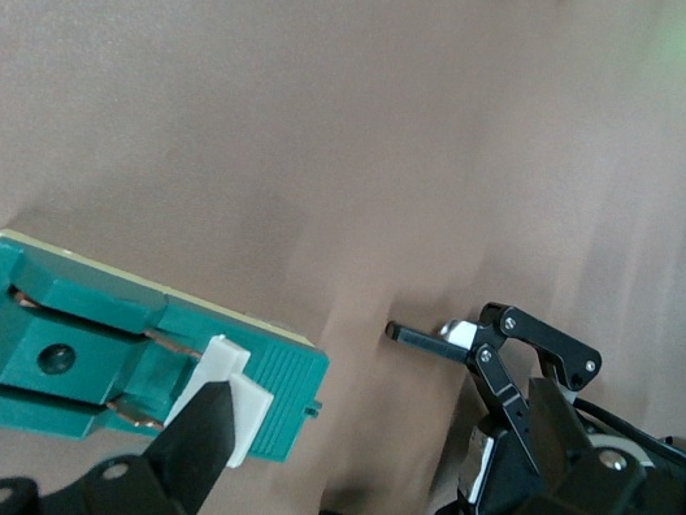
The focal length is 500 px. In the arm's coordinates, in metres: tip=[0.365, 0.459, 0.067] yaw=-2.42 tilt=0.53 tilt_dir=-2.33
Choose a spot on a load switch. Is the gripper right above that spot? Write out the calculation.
Load switch: pixel (73, 351)
Where the gripper would land: (307, 329)
Error right in the picture ≈ -0.086 m
Error up in the picture ≈ 0.021 m (as if seen from straight overhead; perspective puts the point's pixel below the landing spot)
Picture right, in the arm's axes = (cos(yaw), sin(yaw)) = (cos(-2.42), sin(-2.42)) = (-0.751, -0.661)
Picture up, in the arm's axes = (-sin(yaw), cos(yaw)) = (0.661, -0.751)
Move = error right × picture right + error up × picture up = -0.086 × (-0.751, -0.661) + 0.021 × (0.661, -0.751) = (0.078, 0.041) m
Goal = tip + move = (0.365, 0.459) + (0.078, 0.041) = (0.443, 0.500) m
Distance to move = √(0.078² + 0.041²) = 0.088 m
Lined up (within 0.02 m)? 0.088 ≥ 0.02, so no
